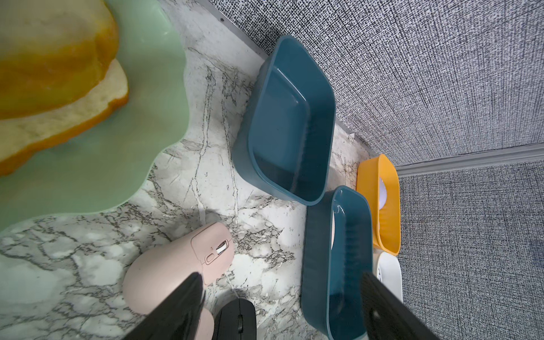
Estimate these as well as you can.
Q: What planar move lines the claw up with the green plate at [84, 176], no forward motion?
A: Adjust 155 mm left and 17 mm up.
Q: Ignoring left-right and up-down, how far ahead of the fingers along the tool axis is the pink mouse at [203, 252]?
A: 81 mm or so.
Q: Relative to the hand, does the pink mouse fall on the left or right?
A: Left!
Q: Along the viewing direction, how far away is the green plate?
A: 152 mm, roughly.
